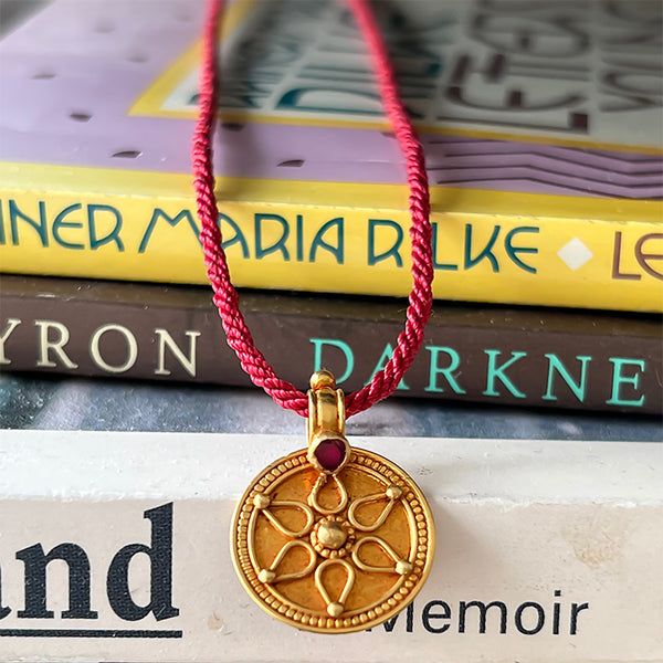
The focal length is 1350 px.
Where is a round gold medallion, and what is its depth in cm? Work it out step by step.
Location: (334, 539)
Edges: (232, 542), (433, 539)
Size in pixels = √((433 − 232)² + (542 − 539)²) = 201 px
Real size ≈ 1.8 cm
Depth = focal length × real size / size in pixels = 1350 × 1.8 / 201 = 12.1 cm
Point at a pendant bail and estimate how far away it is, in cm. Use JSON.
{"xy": [326, 424], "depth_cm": 12.2}
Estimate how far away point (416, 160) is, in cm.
13.6
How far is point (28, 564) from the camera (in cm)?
12.4
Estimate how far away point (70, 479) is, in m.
0.123
